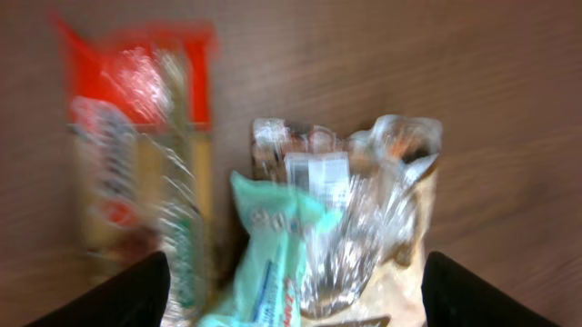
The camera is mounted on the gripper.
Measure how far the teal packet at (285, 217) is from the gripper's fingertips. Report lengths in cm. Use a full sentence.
The teal packet at (285, 217) lies roughly 12.3 cm from the fingertips.
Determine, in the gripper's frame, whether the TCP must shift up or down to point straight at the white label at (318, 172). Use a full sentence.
In the gripper frame, pointing straight at the white label at (318, 172) requires the gripper to move down.
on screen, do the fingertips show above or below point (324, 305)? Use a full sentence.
In the picture, the fingertips are above point (324, 305).
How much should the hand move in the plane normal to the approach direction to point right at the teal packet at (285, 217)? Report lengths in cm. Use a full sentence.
Aligning the claw with the teal packet at (285, 217) in the gripper frame takes 0.4 cm left and 5.9 cm down.
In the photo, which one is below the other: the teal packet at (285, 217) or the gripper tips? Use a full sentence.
The gripper tips appear below the teal packet at (285, 217) in the photo.
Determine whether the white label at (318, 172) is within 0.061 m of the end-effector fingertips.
no
